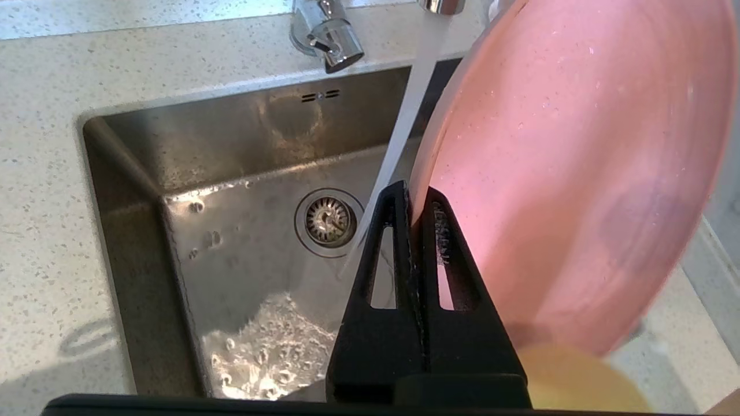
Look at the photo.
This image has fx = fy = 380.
compared to the round drain, is the chrome faucet closer to or farther from the camera?
Answer:
closer
Does the round drain measure less than 17cm in width? Yes or no?
Answer:
yes
Down or up: in the picture, where is the chrome faucet compared with the round drain?
Answer:
up
